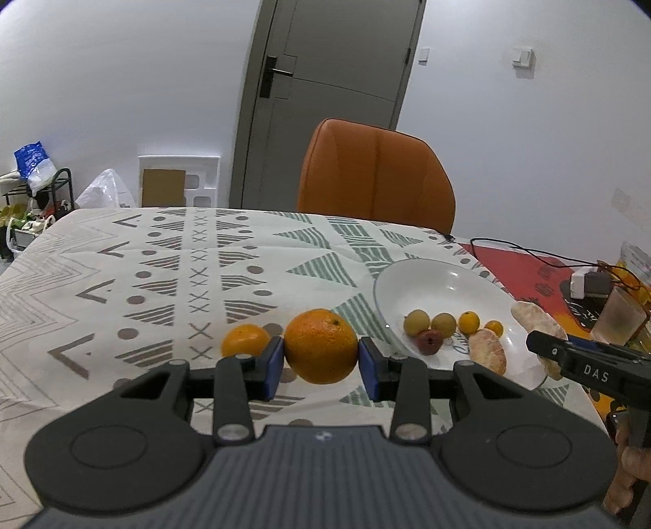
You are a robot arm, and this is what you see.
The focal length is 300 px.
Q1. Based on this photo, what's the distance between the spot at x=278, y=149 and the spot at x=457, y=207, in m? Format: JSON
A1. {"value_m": 0.96}

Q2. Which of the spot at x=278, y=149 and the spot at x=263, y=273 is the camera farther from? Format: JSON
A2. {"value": "spot at x=278, y=149"}

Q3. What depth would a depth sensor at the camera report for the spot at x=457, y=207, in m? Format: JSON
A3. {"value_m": 1.19}

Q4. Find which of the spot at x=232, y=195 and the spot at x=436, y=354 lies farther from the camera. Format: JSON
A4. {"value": "spot at x=232, y=195"}

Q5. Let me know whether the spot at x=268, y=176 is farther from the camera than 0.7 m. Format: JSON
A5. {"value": true}

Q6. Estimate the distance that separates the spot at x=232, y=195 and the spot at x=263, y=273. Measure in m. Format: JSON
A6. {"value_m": 1.41}

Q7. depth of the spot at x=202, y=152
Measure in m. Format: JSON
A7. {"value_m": 1.43}

